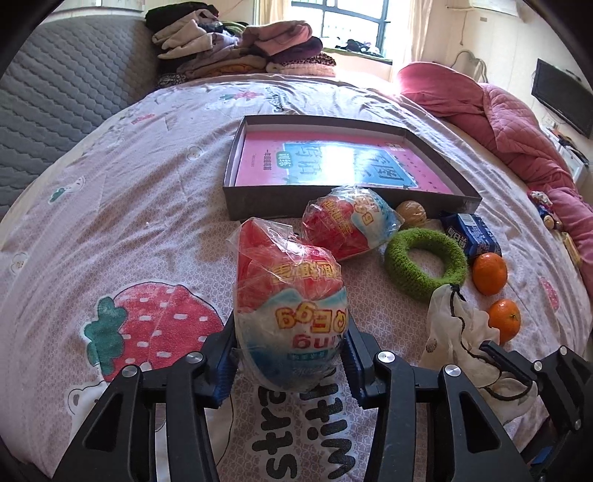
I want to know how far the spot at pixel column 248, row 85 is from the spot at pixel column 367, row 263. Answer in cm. about 71.5 centimeters
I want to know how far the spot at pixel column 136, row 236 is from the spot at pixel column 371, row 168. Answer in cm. about 28.3 centimeters
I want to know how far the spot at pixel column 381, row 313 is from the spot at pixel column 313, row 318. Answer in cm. about 8.2 centimeters
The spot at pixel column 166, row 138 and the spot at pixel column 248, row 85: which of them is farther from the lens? the spot at pixel column 248, row 85
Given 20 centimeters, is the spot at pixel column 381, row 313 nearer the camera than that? yes
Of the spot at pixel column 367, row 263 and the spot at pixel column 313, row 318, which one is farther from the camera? the spot at pixel column 367, row 263
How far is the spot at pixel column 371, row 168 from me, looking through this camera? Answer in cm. about 27.3 centimeters
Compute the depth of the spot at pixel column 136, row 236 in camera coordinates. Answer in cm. about 17.7 centimeters
